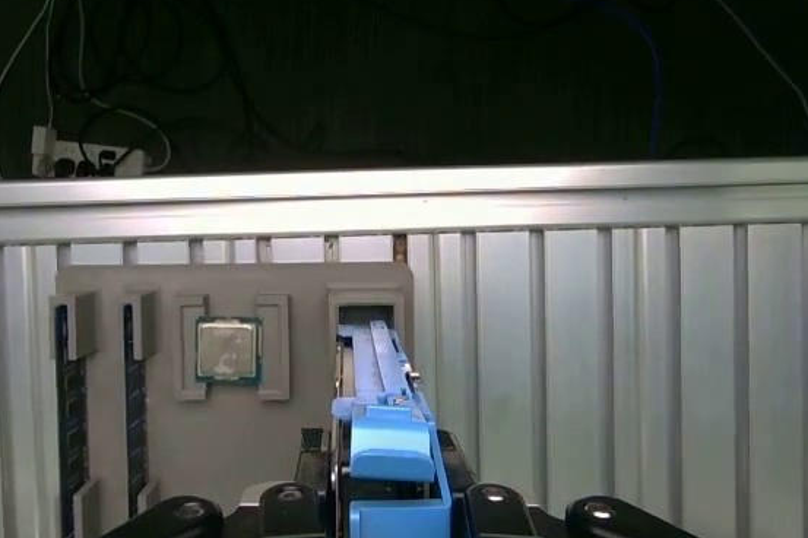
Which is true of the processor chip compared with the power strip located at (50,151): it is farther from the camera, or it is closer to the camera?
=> closer
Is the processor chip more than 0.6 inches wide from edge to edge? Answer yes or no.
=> Yes.
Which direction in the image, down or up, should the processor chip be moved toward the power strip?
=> up
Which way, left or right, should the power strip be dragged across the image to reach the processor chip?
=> right
